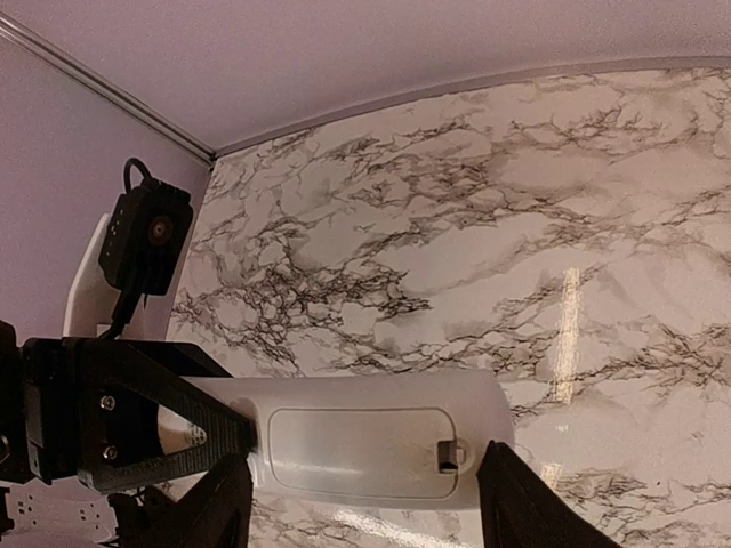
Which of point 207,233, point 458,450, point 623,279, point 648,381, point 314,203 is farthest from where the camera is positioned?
point 207,233

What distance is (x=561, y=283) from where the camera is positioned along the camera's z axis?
1.225 ft

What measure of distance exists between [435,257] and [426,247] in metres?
0.019

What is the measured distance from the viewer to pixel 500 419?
0.345ft

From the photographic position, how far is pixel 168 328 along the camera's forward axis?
28.66 inches

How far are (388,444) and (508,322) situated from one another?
0.324m

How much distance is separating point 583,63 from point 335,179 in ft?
1.350

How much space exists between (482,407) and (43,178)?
820 mm

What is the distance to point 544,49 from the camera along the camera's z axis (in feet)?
1.460

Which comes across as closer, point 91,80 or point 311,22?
point 311,22

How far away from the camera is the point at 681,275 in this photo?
0.303 meters

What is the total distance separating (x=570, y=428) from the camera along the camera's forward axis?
322mm

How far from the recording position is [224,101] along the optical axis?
0.699 m

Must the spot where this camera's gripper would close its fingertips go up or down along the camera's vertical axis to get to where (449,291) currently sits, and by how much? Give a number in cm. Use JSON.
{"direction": "up", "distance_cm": 2.8}

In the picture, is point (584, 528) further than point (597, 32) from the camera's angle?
No

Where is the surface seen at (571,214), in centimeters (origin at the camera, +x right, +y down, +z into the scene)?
(23.7, -6.3, 38.9)

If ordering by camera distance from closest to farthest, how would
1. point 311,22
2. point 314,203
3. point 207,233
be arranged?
point 311,22
point 314,203
point 207,233

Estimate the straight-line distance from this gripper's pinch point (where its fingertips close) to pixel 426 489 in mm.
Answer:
23

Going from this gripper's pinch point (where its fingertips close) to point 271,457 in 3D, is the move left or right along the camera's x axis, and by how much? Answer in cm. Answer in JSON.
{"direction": "left", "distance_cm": 3.1}

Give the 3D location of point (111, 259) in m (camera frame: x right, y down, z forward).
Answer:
(-0.114, -0.005, 0.159)

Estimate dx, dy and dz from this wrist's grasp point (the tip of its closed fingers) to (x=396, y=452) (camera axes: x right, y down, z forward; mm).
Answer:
(9, 1, 11)

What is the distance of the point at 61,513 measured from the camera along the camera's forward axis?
0.357 m

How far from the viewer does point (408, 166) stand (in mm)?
533

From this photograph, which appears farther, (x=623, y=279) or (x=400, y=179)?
(x=400, y=179)

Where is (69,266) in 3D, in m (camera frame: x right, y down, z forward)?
(-0.559, -0.009, 0.627)

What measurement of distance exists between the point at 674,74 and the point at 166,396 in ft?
1.996

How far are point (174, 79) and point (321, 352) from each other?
23.01 inches
